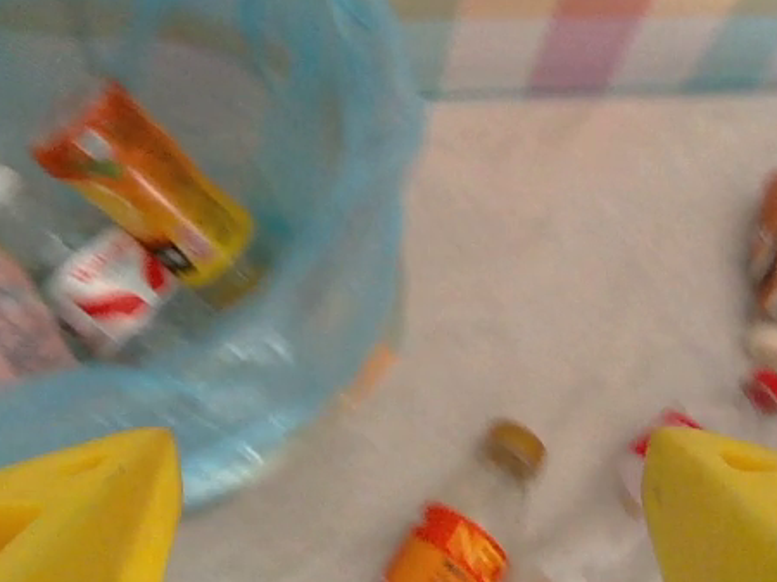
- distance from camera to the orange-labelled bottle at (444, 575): 14.2 inches
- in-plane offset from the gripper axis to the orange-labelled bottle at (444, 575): 0.8 inches to the right and 10.4 inches down
